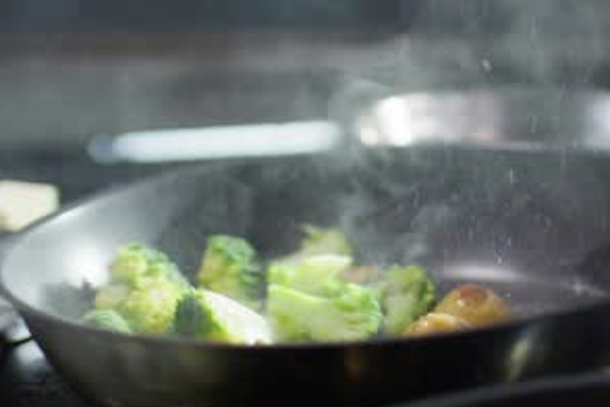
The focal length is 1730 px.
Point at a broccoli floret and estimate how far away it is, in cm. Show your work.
Pixel: (322, 314)
Opposite edges: (266, 310), (380, 316)
Size in the image = √((380 − 266)² + (316 − 310)²) = 114 px
True size ≈ 4.1 cm
Distance from the camera = focal length × true size ÷ size in the image = 1730 × 4.1 ÷ 114 = 62.2 cm
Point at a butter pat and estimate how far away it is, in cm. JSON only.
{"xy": [9, 204], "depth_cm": 70.5}
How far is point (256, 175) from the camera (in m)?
0.738
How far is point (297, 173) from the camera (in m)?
0.752
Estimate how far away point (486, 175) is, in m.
0.745
